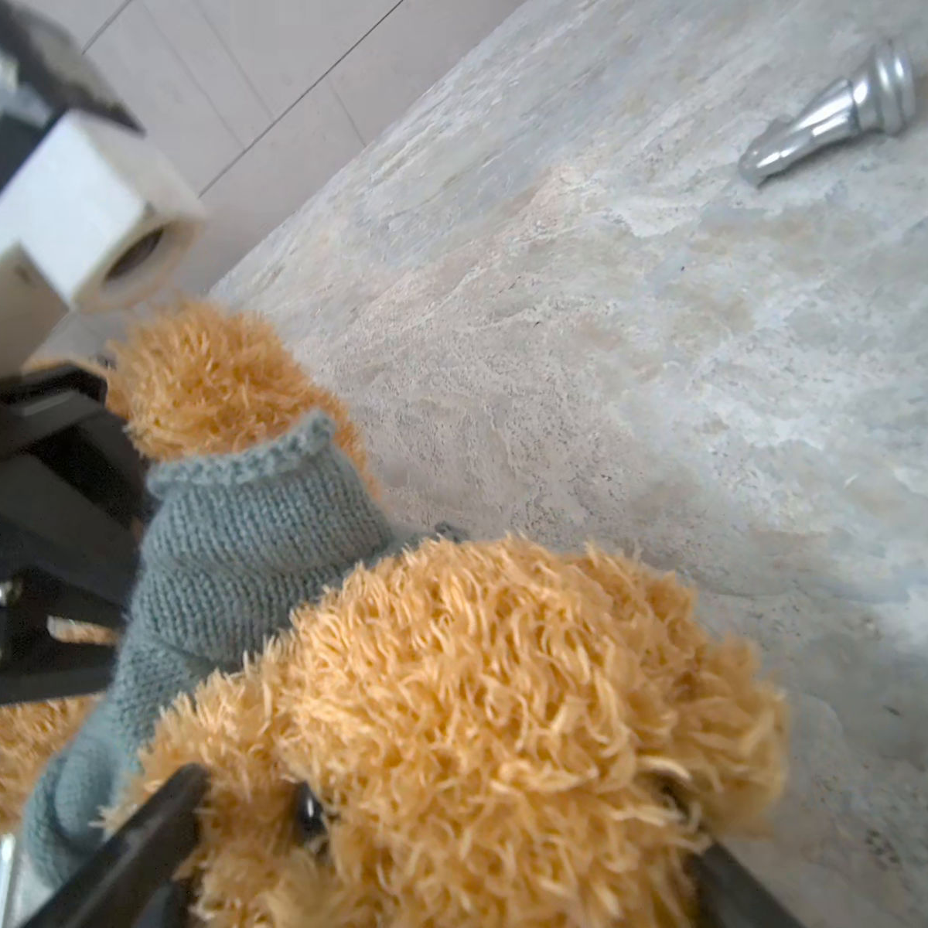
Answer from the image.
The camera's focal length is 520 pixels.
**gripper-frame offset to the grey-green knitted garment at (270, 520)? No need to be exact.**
left by 3 centimeters; up by 4 centimeters; forward by 3 centimeters

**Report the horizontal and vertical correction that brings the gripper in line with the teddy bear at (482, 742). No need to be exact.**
right by 1 centimeter; up by 3 centimeters

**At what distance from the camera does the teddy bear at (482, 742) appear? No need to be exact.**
roughly 7 centimeters

